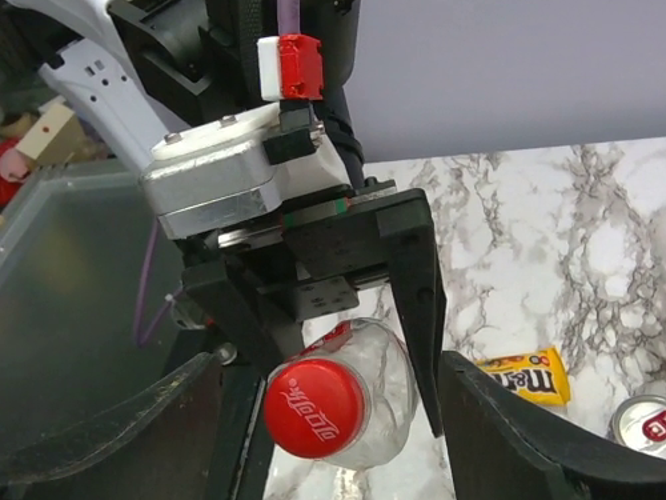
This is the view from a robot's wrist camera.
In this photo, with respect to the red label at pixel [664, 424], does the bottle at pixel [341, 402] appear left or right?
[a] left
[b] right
a
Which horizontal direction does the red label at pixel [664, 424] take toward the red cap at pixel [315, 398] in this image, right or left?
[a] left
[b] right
a
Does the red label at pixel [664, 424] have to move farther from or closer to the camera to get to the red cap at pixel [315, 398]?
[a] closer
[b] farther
a
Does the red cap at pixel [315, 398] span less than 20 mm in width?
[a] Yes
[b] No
b
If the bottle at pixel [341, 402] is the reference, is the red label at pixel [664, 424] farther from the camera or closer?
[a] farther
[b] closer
a
